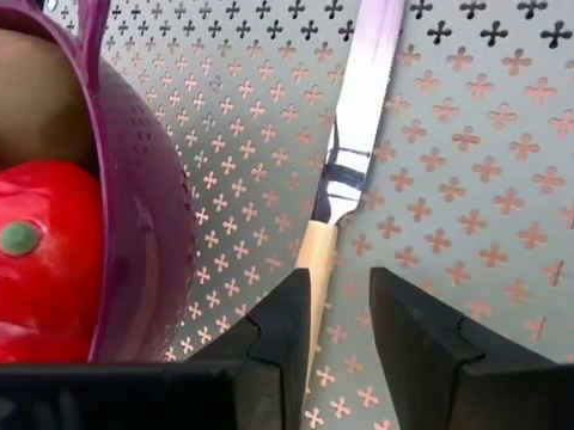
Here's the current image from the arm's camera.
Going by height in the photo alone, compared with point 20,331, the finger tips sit higher.
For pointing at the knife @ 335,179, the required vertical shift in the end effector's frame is up.
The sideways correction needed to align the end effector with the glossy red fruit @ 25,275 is 0.067 meters left.
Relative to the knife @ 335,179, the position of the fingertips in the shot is lower.
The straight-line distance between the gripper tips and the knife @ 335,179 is 0.039 meters.
